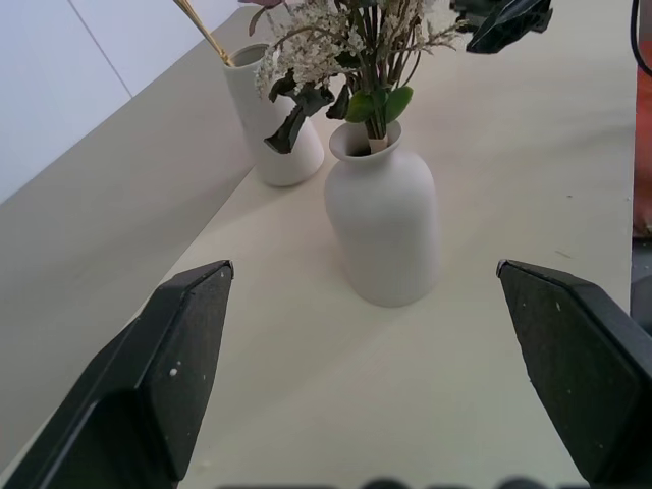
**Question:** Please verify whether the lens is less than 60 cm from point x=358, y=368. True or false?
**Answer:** true

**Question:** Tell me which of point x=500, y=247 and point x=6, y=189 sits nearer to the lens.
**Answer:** point x=500, y=247

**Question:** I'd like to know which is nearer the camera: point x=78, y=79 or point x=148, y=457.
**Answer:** point x=148, y=457

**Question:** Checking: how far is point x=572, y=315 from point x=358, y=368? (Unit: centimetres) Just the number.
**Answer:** 22.9

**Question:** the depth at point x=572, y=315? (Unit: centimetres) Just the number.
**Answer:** 7.3

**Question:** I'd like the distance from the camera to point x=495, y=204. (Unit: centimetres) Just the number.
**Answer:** 34.8

